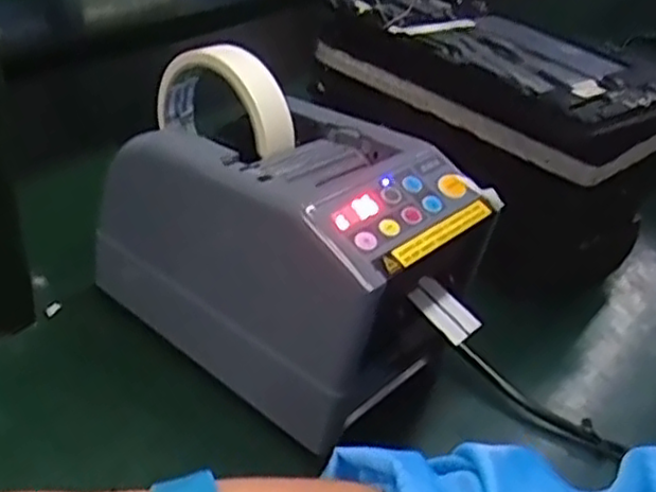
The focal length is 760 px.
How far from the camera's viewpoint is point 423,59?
56.4 cm

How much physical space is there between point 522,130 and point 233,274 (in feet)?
0.799

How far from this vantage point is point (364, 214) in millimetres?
347

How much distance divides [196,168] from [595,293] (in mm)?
339

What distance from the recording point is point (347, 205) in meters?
0.342

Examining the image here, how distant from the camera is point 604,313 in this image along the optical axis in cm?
55.7

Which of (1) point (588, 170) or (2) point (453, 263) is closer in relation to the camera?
(2) point (453, 263)

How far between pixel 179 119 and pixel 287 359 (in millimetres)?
175

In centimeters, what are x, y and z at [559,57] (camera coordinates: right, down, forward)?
(18.9, -15.4, 61.7)

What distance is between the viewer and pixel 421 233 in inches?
13.86

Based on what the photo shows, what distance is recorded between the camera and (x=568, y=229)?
55.4cm

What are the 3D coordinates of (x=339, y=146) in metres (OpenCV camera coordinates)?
(0.006, -0.054, 0.414)

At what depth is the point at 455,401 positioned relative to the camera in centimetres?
45.5

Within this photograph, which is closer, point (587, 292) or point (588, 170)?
point (588, 170)

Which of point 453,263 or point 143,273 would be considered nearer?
point 453,263

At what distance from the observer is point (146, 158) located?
401mm

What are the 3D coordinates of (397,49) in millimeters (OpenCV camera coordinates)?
(54, -151, 580)

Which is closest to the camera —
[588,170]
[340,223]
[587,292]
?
[340,223]

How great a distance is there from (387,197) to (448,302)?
0.196ft

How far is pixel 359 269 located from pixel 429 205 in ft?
0.206

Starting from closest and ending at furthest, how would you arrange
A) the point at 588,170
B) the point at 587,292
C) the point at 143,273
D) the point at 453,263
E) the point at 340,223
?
the point at 340,223, the point at 453,263, the point at 143,273, the point at 588,170, the point at 587,292

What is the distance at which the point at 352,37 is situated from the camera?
60.8cm

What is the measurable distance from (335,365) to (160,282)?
0.128 metres
